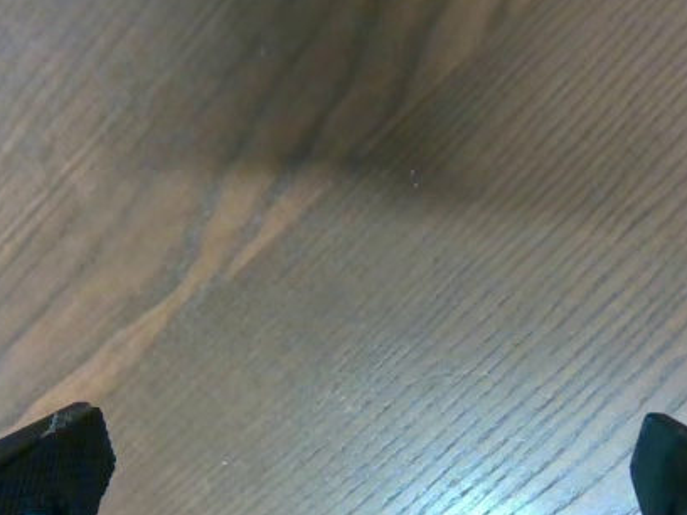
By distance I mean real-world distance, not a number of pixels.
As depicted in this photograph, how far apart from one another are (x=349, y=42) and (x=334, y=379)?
0.441 ft

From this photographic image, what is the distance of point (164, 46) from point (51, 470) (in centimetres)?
19.9

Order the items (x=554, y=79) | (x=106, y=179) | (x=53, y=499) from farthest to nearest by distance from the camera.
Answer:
(x=106, y=179), (x=554, y=79), (x=53, y=499)

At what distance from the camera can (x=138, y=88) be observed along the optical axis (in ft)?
0.781

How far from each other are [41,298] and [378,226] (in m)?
0.156

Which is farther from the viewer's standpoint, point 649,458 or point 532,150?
point 532,150

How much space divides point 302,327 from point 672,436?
0.156 metres

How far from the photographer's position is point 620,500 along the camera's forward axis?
0.194 meters

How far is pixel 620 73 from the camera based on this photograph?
194 mm

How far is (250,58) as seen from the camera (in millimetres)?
227

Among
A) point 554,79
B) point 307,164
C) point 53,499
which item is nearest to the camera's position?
point 53,499

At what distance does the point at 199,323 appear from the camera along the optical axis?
0.232 metres

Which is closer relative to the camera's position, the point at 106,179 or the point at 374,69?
the point at 374,69

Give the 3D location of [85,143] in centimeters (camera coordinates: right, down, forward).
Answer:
(-11.4, -5.0, 24.4)

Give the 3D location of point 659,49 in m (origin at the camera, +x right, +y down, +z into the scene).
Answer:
(0.114, -0.075, 0.192)

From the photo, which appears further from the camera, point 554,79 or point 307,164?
point 307,164

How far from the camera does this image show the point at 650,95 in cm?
19.2

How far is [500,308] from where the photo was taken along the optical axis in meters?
0.204

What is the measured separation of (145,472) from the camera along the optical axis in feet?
0.778

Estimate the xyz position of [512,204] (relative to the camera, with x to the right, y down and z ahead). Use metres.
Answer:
(0.064, -0.020, 0.203)

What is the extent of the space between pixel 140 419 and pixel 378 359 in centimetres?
10.7

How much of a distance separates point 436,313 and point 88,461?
0.141 meters

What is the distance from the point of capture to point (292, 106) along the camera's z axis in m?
0.223
